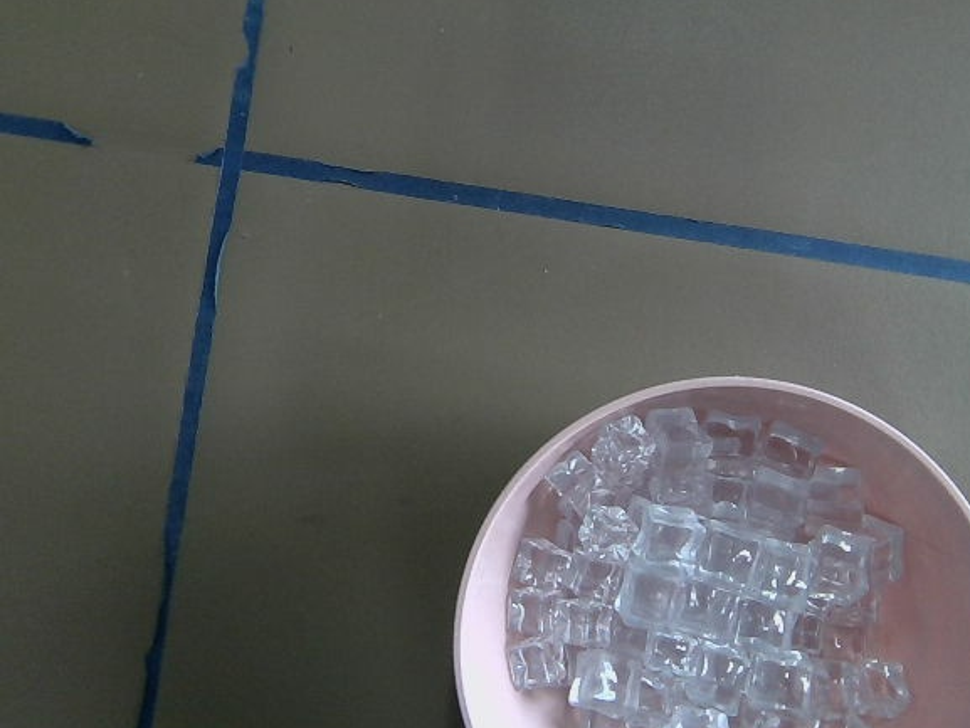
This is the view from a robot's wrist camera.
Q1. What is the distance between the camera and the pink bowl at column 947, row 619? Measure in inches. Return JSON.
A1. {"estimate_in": 12.0}

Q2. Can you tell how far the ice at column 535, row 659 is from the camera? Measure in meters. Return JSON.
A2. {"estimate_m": 0.336}

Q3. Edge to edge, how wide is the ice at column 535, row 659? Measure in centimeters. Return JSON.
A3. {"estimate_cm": 2.2}

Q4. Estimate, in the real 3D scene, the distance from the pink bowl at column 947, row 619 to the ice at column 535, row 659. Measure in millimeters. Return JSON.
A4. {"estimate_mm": 167}

